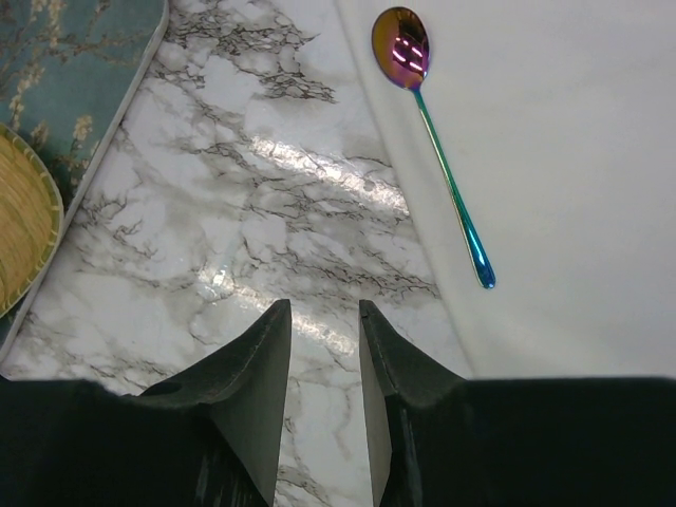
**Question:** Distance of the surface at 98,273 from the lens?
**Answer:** 39.4 cm.

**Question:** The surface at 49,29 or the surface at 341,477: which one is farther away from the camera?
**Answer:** The surface at 49,29.

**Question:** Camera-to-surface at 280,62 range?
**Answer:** 34.1 cm.

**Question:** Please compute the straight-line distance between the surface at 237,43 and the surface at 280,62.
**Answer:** 4.6 cm.

